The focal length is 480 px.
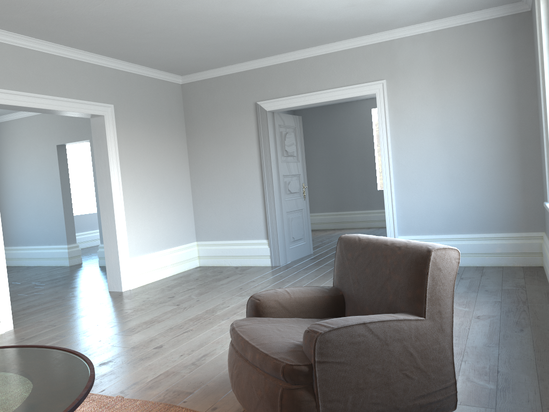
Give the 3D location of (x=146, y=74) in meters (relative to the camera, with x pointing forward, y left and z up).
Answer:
(6.19, 1.66, 1.67)

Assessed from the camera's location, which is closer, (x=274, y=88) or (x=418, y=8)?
(x=418, y=8)

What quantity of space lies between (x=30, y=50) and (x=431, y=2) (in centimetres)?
398

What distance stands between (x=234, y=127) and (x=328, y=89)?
4.73ft

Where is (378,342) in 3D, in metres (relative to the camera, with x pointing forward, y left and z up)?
(1.93, -0.42, -0.57)

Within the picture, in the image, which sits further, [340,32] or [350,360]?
[340,32]

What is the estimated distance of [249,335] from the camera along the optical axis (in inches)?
85.5

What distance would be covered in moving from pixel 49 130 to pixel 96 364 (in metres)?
6.05

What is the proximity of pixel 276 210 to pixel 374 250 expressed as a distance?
4.02 metres

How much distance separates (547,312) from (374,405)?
224cm

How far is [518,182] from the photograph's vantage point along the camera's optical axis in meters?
5.06

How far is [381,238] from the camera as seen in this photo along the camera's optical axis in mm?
2425

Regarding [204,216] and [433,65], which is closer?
[433,65]

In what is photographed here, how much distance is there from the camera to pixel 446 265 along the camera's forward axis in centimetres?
207

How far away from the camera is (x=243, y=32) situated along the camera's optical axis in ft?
16.6

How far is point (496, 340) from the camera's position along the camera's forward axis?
9.96 feet

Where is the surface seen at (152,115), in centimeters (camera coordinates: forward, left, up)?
(628, 161, 115)

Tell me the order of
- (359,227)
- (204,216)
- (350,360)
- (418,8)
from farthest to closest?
1. (359,227)
2. (204,216)
3. (418,8)
4. (350,360)

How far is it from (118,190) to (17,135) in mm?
4147

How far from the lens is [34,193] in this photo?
8.45 meters

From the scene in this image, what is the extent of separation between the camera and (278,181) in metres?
6.47

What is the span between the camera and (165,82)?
21.5 ft

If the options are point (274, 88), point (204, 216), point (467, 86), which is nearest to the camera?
point (467, 86)
